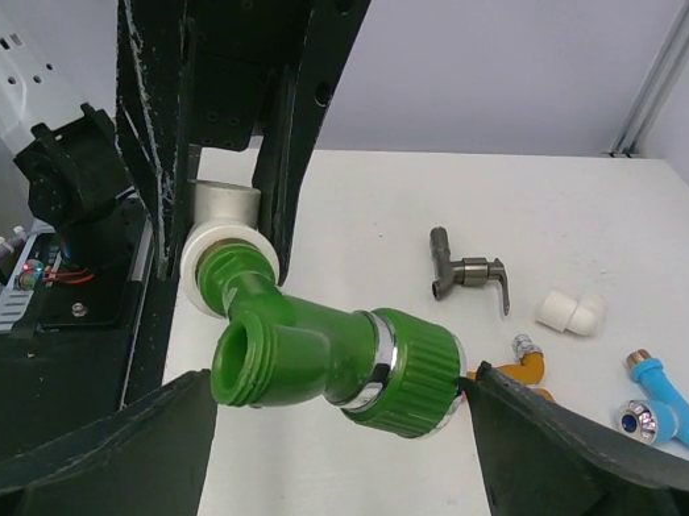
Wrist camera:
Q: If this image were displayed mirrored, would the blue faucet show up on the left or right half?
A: left
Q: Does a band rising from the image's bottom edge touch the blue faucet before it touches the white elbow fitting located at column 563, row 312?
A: yes
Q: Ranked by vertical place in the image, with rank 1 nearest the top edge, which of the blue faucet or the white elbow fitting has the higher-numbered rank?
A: the blue faucet
